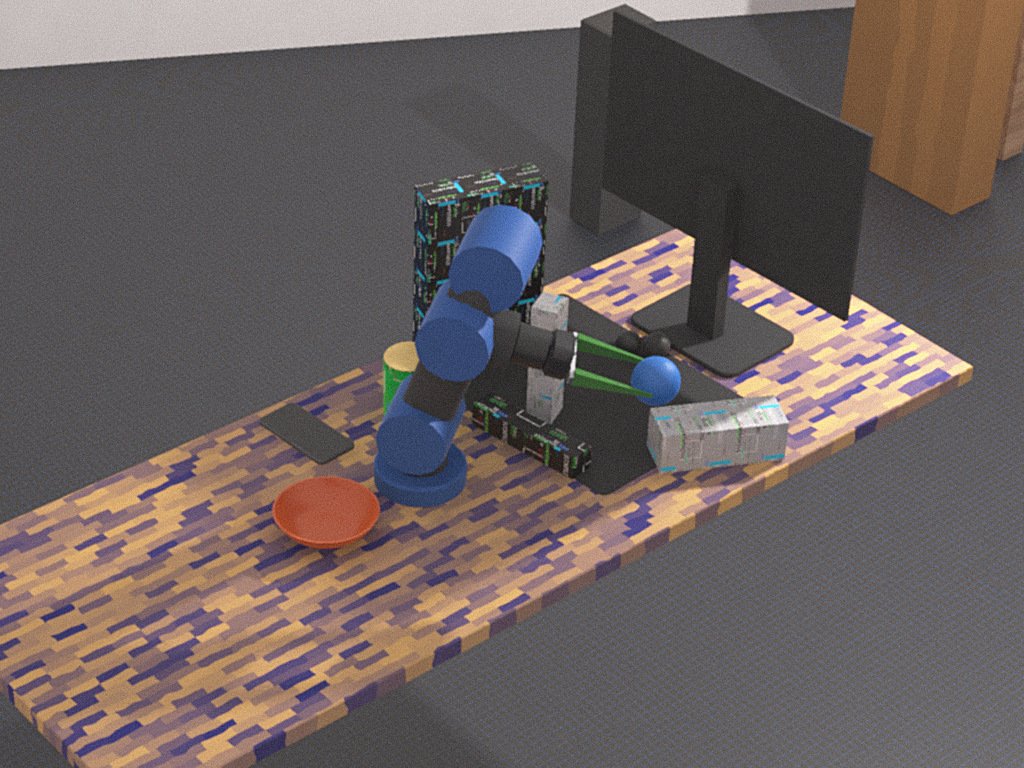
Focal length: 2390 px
<question>Say the depth of the bowl at (x=326, y=511). Use m. Number only.</question>
<answer>3.34</answer>
<question>Say the depth of the ball at (x=656, y=380). Use m. Number only.</question>
<answer>3.18</answer>
<question>Say the depth of the spot at (x=521, y=238). Use m. Number only.</question>
<answer>3.14</answer>
<question>Say the depth of the phone at (x=307, y=433). Use m. Number only.</question>
<answer>3.48</answer>
<question>Say the depth of the spot at (x=548, y=705). Use m. Number only.</question>
<answer>4.26</answer>
<question>Say the depth of the spot at (x=684, y=147). Use m. Number only.</question>
<answer>3.62</answer>
